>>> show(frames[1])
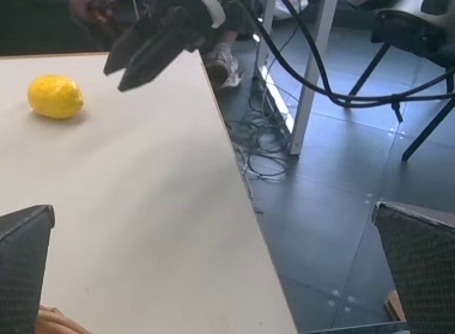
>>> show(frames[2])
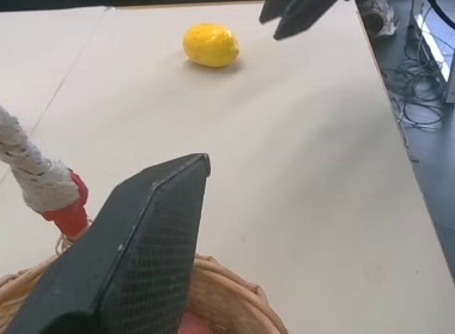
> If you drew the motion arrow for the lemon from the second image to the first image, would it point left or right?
left
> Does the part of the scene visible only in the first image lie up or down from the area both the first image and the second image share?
up
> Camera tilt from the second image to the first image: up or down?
up
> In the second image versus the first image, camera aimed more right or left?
left
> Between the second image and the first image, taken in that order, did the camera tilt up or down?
up
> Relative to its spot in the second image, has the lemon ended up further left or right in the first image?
left
